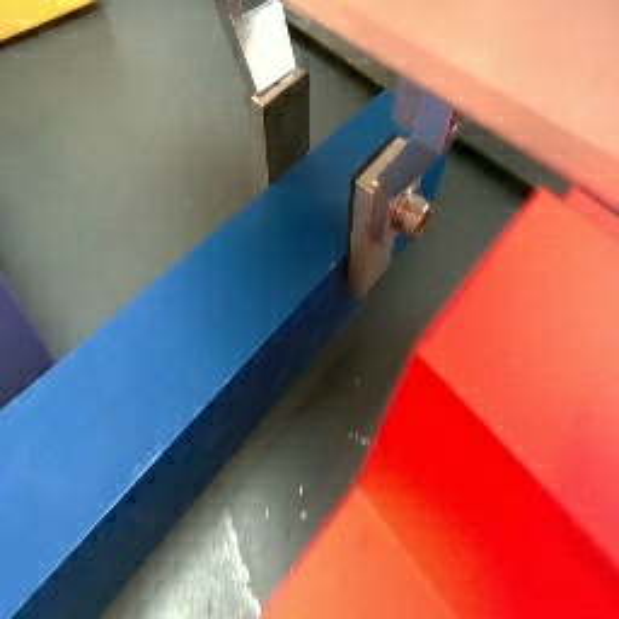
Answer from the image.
| the bar at (327, 218) range from camera | 132 millimeters |
| camera-to-spot at pixel (463, 247) distance | 187 millimeters |
| distance camera to the spot at pixel (160, 25) | 268 millimeters |
| the spot at pixel (233, 327) camera distance | 109 millimeters |
| the spot at pixel (134, 530) distance from viewpoint | 99 millimeters |
| the spot at pixel (160, 484) observed depth | 98 millimeters |
| Euclidean distance the spot at pixel (134, 530) to the bar at (327, 218) | 92 millimeters |
| greater camera distance (the spot at pixel (593, 504), the spot at pixel (68, 303)) | the spot at pixel (68, 303) |
